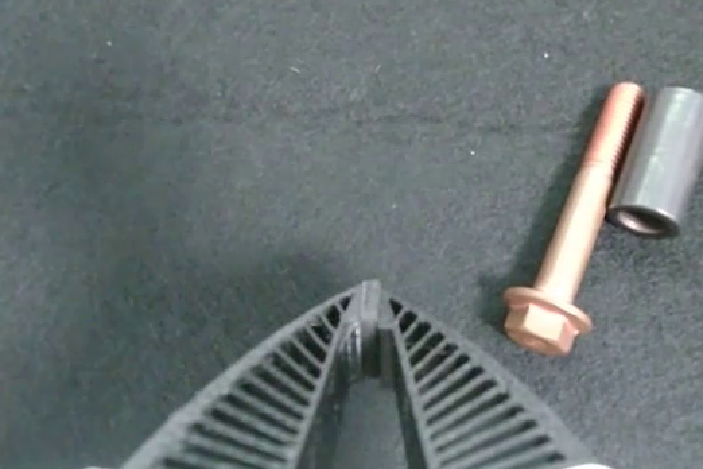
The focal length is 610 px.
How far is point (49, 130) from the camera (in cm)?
18.0
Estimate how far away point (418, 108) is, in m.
0.171
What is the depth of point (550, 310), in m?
0.134
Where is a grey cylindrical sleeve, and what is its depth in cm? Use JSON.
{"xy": [660, 163], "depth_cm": 14.4}
